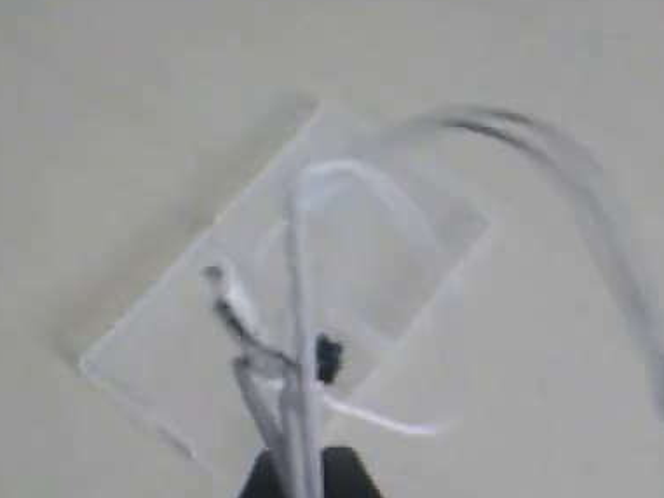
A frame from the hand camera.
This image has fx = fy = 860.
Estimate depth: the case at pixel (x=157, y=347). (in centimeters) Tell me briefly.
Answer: 39.5 centimetres, roughly.
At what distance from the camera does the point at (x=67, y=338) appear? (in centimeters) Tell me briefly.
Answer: Close to 39.6 centimetres.
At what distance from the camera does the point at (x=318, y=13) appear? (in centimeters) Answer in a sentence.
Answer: That's 48.3 centimetres.
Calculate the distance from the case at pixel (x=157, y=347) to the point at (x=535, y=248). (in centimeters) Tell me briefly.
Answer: Roughly 19.0 centimetres in a straight line.
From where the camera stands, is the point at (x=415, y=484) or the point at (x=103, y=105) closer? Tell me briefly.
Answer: The point at (x=415, y=484), by the look of it.
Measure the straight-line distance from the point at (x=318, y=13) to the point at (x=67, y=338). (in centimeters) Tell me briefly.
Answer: Approximately 22.6 centimetres.
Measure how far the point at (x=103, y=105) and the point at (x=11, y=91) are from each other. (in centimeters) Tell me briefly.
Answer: Around 5.0 centimetres.
